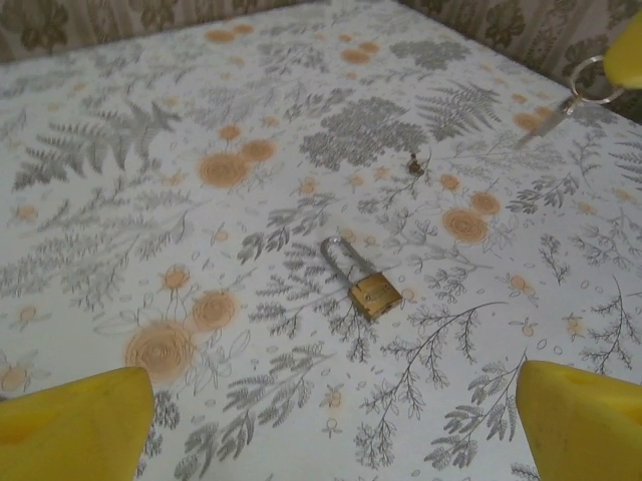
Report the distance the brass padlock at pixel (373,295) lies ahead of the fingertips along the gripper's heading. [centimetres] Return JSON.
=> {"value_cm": 15.8}
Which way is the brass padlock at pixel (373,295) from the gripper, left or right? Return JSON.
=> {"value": "right"}
